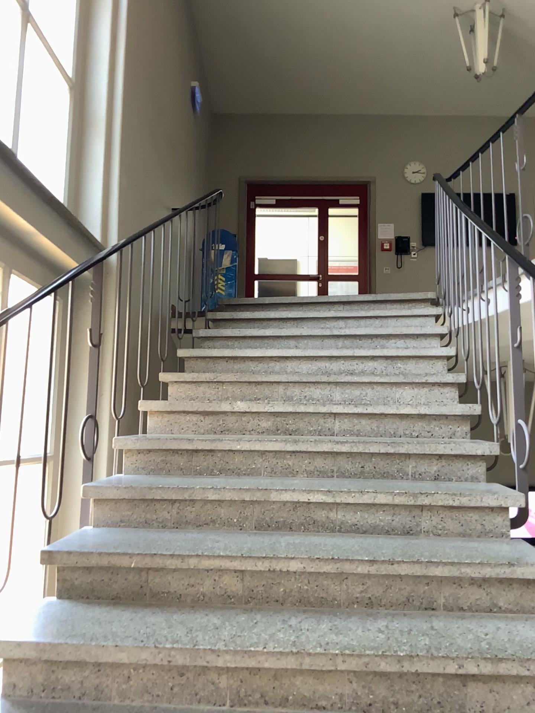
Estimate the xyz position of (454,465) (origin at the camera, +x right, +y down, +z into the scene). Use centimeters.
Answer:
(76, 47, 241)

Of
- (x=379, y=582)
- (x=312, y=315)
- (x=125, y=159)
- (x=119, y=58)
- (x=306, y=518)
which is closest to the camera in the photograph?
(x=379, y=582)

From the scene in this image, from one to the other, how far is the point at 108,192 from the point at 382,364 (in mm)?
1849

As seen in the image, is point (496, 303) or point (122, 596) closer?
point (122, 596)

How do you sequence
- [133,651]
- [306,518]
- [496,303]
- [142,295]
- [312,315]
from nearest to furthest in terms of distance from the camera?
[133,651]
[306,518]
[496,303]
[142,295]
[312,315]

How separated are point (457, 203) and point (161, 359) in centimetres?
221

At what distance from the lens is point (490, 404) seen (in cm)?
253

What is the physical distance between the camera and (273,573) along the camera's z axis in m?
1.82

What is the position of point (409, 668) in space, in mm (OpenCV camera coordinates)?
(359, 800, 1483)

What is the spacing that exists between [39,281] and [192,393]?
3.13 feet

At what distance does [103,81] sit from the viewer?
3479mm

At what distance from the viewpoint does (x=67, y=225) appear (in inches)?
107

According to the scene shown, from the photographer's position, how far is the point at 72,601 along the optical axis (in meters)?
1.86

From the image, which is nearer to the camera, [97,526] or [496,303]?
[97,526]

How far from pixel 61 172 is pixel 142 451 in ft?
5.16

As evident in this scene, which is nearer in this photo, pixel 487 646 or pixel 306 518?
pixel 487 646

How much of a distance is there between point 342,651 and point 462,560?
0.53m

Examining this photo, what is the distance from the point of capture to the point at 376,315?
4.05 m

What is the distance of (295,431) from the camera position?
2680mm

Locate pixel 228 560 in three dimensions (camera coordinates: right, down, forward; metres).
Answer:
(-0.12, 0.66, 1.85)

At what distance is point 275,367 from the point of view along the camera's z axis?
3.20 m

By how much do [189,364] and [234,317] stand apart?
3.04 feet

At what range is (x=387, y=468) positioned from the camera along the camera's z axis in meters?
2.44
